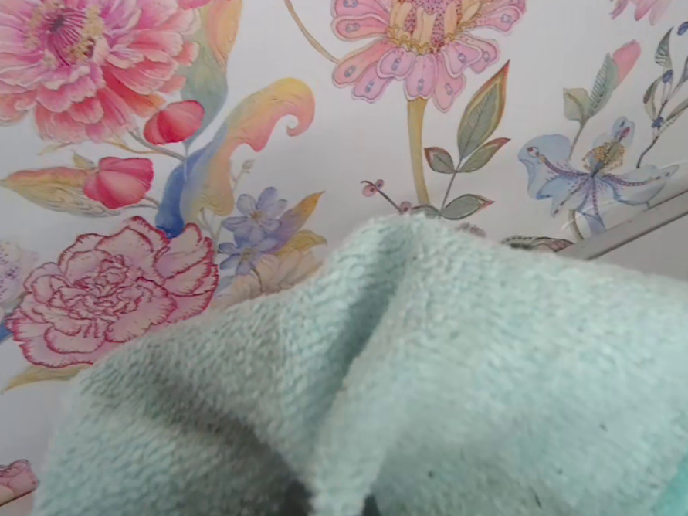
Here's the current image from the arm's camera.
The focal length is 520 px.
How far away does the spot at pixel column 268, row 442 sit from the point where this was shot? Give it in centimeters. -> 8.9 cm
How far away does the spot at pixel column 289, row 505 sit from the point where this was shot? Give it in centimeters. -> 8.8 cm
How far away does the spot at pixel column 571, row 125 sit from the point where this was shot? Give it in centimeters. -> 47.7 cm
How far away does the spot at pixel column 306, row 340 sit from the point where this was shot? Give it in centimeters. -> 9.2 cm
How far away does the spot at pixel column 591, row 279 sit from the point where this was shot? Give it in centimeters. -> 11.0 cm
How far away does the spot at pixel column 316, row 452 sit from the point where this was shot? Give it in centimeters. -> 8.4 cm
